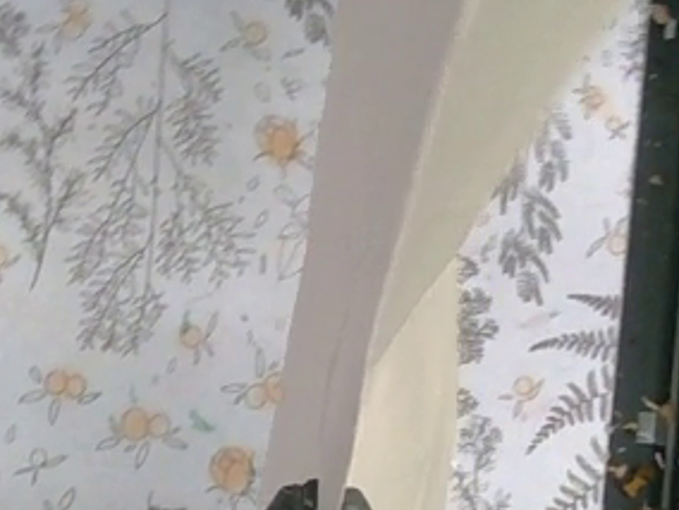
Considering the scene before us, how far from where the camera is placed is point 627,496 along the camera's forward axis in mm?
433

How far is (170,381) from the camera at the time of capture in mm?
423

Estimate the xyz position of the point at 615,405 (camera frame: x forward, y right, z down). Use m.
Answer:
(0.439, 0.119, 0.065)

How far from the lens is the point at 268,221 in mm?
440

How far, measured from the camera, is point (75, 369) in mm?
423

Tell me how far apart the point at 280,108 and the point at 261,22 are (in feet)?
0.127

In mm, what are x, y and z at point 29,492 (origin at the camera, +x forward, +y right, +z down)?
(412, -127, 97)

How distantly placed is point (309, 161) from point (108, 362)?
12.0 cm

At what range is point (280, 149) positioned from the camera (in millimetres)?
445

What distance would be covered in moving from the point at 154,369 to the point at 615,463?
0.200 m

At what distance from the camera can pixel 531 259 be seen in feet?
1.443

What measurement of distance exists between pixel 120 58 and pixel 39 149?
52 millimetres

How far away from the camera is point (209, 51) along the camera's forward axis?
45.1 centimetres

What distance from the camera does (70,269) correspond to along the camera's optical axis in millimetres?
431

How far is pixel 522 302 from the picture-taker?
17.17 inches

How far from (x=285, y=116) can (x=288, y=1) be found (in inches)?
2.00

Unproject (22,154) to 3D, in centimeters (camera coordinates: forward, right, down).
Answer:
(43.9, -13.3, -4.1)

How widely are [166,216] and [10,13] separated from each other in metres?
0.110
